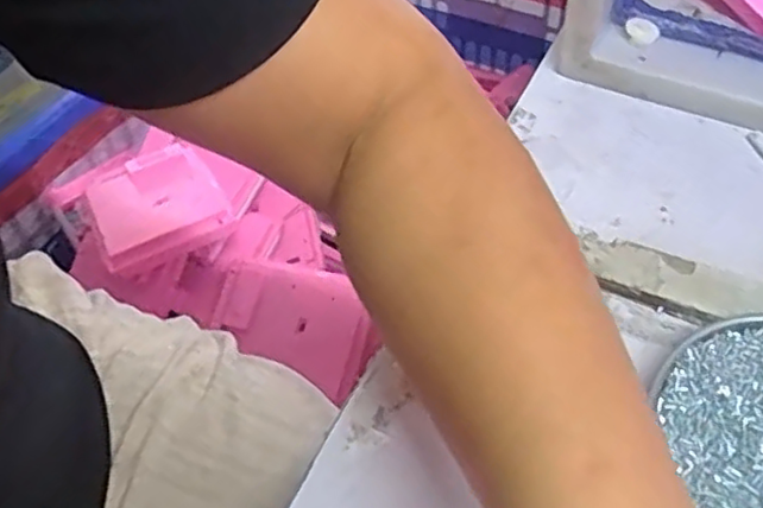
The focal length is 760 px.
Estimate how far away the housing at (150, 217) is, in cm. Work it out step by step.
Endpoints: (99, 250), (232, 192)
True span ≈ 15.4 cm
Span in pixels = √((232 - 99)² + (250 - 192)²) = 145 px
Depth = focal length · true span / span in pixels = 760 · 15.4 / 145 = 80.7 cm
